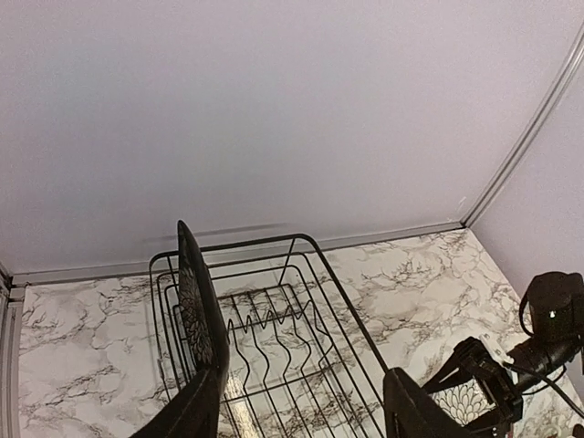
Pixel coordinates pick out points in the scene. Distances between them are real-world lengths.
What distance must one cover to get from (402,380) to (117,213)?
0.466 m

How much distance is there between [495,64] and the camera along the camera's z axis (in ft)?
1.489

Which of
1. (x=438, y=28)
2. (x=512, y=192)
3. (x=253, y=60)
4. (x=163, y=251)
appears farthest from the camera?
(x=512, y=192)

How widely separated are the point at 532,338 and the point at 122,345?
556mm

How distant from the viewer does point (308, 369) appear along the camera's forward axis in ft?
1.467

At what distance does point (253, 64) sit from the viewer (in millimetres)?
341

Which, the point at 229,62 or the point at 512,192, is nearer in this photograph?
the point at 229,62

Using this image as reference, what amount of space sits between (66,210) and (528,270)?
42.02 inches

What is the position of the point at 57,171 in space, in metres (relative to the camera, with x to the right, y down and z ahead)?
(-0.328, -0.075, 0.329)

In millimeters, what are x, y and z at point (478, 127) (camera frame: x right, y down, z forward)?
(399, -216, 576)

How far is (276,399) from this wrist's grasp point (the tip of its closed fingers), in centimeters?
36.7

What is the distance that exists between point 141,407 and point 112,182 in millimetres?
318

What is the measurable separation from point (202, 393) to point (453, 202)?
84.2 cm

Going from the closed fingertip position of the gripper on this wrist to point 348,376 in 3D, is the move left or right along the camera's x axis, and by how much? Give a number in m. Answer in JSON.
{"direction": "right", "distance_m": 0.081}

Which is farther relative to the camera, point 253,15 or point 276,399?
point 276,399

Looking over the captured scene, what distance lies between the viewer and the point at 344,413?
397mm

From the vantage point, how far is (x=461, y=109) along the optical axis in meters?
0.518

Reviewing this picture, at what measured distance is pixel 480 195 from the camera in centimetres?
80.8

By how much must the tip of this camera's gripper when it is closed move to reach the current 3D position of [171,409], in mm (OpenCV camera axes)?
(-34, -5, -26)

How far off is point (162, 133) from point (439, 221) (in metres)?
0.750

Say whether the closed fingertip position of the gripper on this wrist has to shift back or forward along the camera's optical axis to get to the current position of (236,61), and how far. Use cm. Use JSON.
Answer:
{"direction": "forward", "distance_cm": 23.8}

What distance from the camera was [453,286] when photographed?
65.8 centimetres

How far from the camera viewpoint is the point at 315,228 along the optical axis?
24.87 inches

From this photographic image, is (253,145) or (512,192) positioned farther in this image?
(512,192)

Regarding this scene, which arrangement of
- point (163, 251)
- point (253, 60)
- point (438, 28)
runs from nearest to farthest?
point (253, 60) → point (438, 28) → point (163, 251)

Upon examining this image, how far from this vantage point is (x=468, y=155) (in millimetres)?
641

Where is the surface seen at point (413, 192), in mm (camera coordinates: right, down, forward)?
(265, -77, 667)
